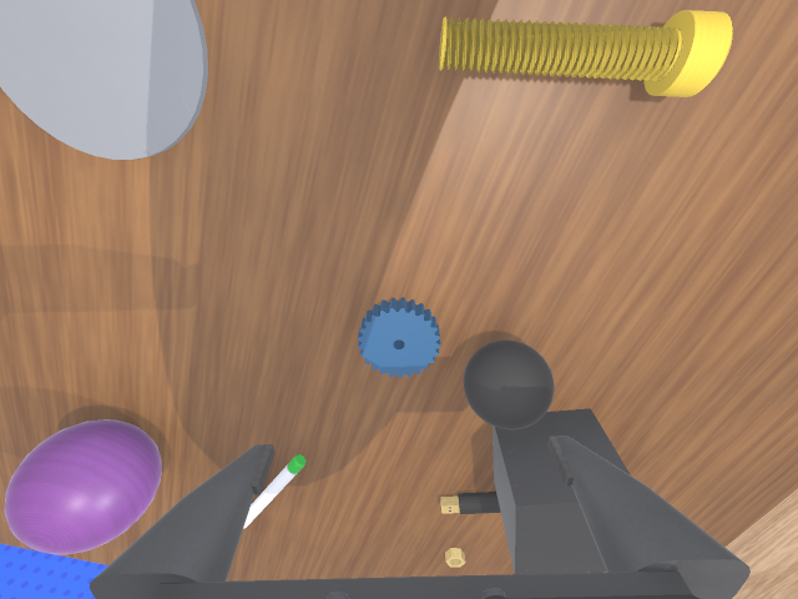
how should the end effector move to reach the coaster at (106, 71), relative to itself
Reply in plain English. Measured from the fingertips in the gripper frame, the coaster lies 117 mm to the left, 116 mm up and 77 mm forward.
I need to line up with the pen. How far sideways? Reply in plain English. Seen from the wrist camera, the pen is offset from the fingertips by 85 mm to the left.
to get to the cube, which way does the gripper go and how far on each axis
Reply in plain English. In the tool frame, the cube is offset from the fingertips by 64 mm to the right, 56 mm down and 19 mm forward.
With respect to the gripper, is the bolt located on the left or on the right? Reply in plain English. Compared with the jaws, the bolt is off to the right.
